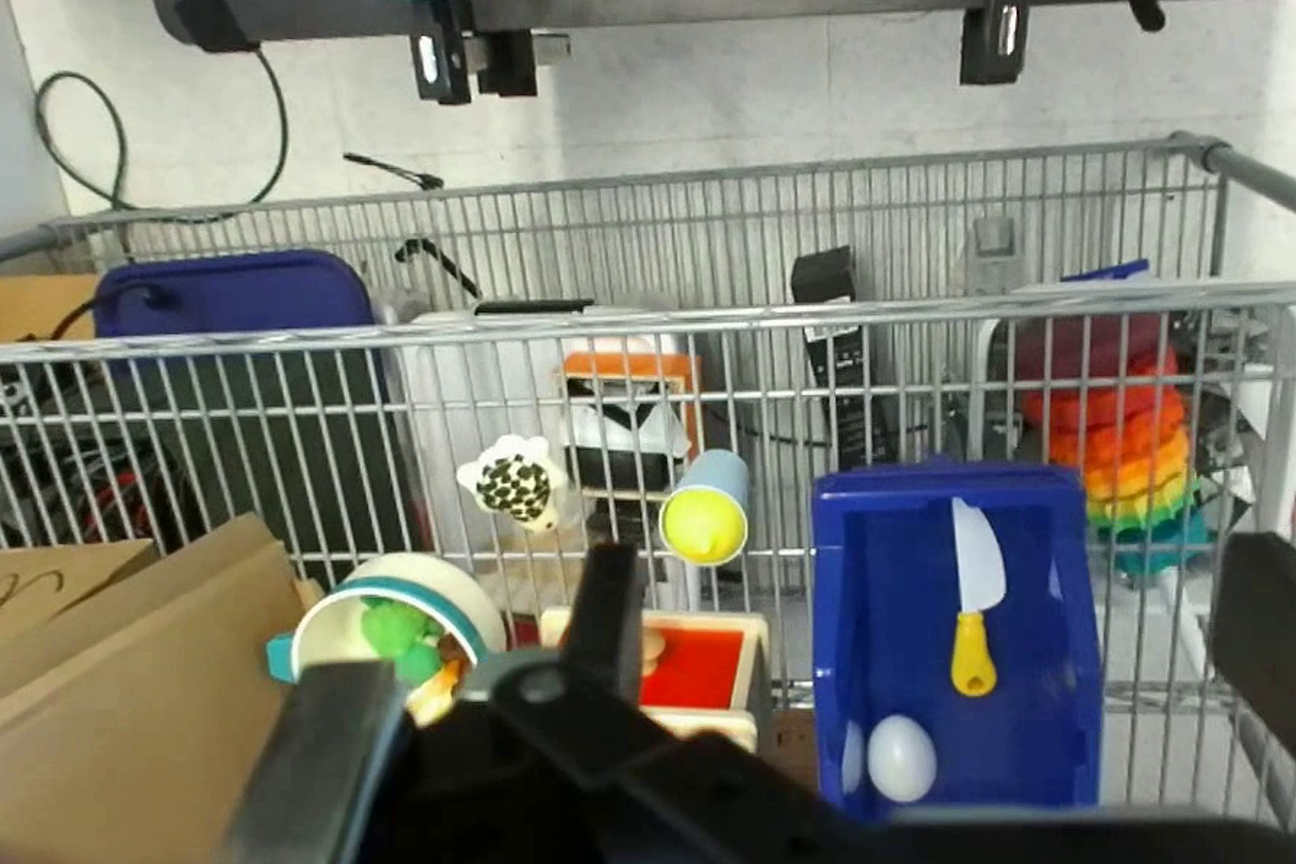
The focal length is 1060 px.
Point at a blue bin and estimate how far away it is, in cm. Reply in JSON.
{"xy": [1031, 733], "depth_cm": 61.2}
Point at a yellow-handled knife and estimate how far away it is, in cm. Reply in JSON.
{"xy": [978, 573], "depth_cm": 62.1}
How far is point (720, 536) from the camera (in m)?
0.565
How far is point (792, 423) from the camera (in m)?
1.311
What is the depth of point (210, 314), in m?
1.062
